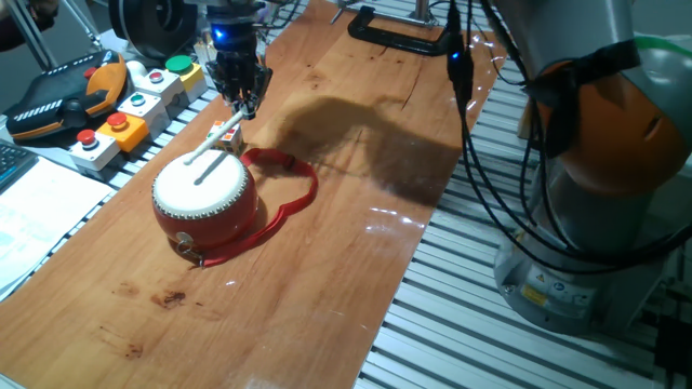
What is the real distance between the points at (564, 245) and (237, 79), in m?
0.597
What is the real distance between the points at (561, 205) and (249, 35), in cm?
56.4
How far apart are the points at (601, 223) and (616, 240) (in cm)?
2.9
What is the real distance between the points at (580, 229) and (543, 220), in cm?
5.0
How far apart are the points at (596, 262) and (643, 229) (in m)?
0.072
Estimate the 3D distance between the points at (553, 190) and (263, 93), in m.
0.514
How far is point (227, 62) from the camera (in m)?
0.880
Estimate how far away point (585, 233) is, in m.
0.657
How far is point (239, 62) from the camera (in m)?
0.869
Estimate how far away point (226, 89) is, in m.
0.911
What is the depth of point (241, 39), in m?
0.834
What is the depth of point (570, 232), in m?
0.665
